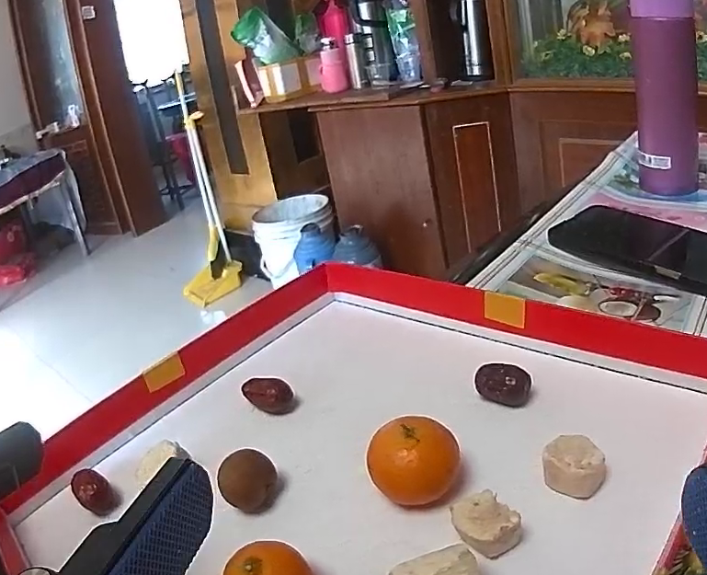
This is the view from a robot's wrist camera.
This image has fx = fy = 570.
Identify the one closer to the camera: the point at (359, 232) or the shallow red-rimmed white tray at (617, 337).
The shallow red-rimmed white tray at (617, 337).
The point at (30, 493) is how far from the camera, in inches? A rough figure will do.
Around 10 inches.
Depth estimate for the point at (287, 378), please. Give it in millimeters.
Around 309 millimeters.
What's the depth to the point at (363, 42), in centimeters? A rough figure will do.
Around 174 centimeters.
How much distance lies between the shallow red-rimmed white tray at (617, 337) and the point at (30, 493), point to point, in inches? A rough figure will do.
Around 12 inches.
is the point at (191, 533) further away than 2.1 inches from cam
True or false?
True.
